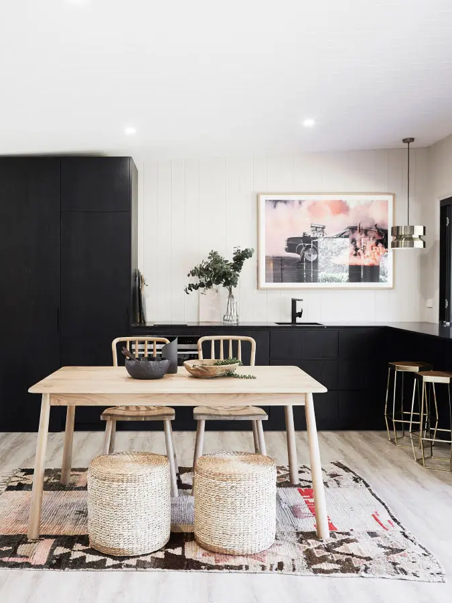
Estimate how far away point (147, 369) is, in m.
2.949
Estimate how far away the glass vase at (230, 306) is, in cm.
528.9
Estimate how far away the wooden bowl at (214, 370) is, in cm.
299.4
